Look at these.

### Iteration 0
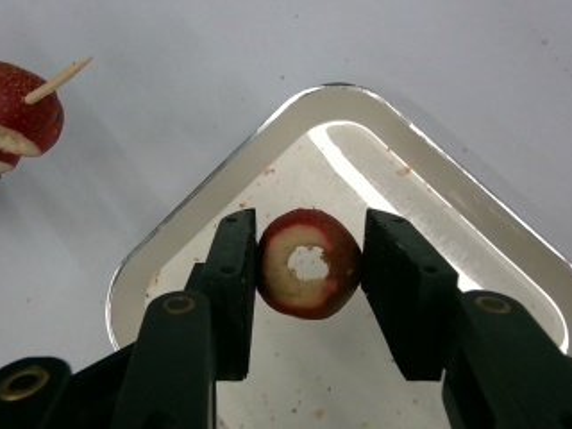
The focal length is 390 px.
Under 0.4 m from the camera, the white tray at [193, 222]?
Yep.
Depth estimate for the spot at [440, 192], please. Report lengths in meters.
0.156 m.
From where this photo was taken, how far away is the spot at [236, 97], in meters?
0.188 m.
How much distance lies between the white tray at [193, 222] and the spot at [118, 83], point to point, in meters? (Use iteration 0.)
0.094 m.
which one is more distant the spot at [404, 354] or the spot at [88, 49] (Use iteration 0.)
The spot at [88, 49].

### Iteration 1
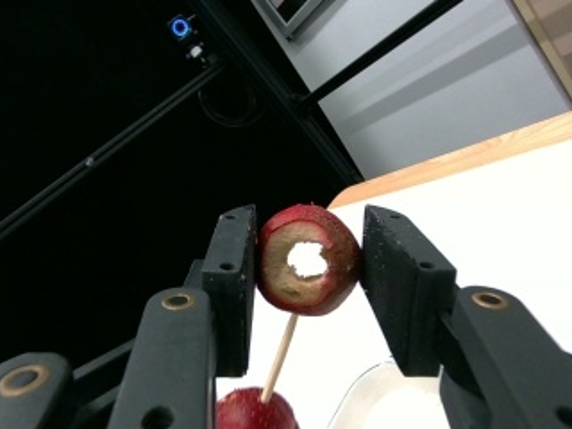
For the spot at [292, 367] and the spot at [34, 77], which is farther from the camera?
The spot at [34, 77].
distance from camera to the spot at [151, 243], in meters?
1.198 m.
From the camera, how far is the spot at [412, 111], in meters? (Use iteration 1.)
1.632 m.
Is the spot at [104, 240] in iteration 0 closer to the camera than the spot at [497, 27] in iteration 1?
Yep.
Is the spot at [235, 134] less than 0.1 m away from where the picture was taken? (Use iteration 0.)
Nope.
